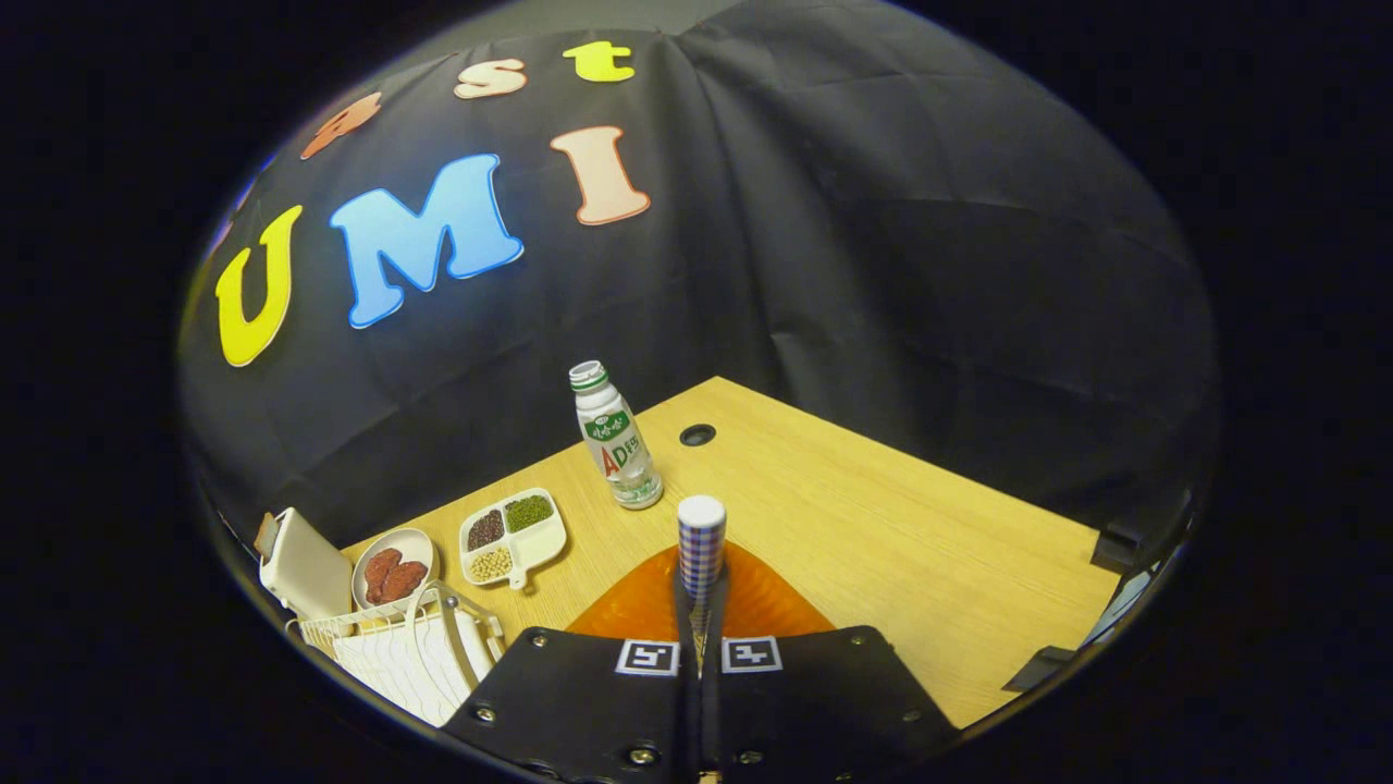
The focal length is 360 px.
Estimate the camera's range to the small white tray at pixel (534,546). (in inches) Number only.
14.1
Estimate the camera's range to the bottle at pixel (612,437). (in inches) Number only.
14.2
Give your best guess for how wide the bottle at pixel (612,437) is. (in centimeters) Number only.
6.0
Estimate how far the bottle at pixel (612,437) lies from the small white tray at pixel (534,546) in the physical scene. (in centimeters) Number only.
18.7
